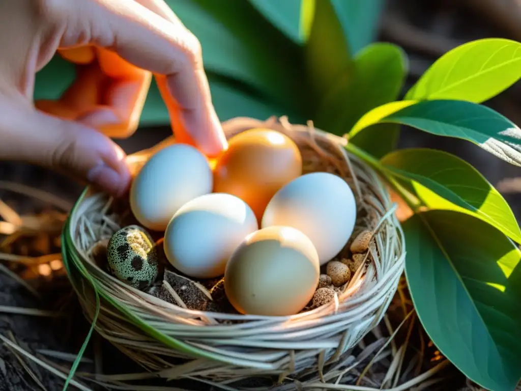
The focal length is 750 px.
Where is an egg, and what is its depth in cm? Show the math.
Pixel: (257, 166)
Endpoints: (214, 191), (295, 144)
Apparent span = sqrt((295 - 214)^2 + (191 - 144)^2) = 94 px
Physical span: about 5.2 cm
Depth = focal length * physical span / apparent span = 750 * 5.2 / 94 = 41.5 cm
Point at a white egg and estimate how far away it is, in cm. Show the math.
Pixel: (272, 273)
Endpoints: (230, 301), (313, 246)
Apparent span = sqrt((313 - 230)^2 + (301 - 246)^2) = 100 px
Physical span: about 4.7 cm
Depth = focal length * physical span / apparent span = 750 * 4.7 / 100 = 35.2 cm
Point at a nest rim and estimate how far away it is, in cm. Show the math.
Pixel: (252, 320)
Endpoints: (75, 289), (398, 279)
Apparent span = sqrt((398 - 75)^2 + (289 - 279)^2) = 323 px
Physical span: about 15.0 cm
Depth = focal length * physical span / apparent span = 750 * 15.0 / 323 = 34.8 cm
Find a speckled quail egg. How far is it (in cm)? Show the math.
Pixel: (133, 257)
Endpoints: (123, 228), (144, 288)
Apparent span = sqrt((144 - 123)^2 + (288 - 228)^2) = 64 px
Physical span: about 3.3 cm
Depth = focal length * physical span / apparent span = 750 * 3.3 / 64 = 38.7 cm
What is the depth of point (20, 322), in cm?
41.1
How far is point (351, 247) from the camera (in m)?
0.41
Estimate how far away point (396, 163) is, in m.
0.43
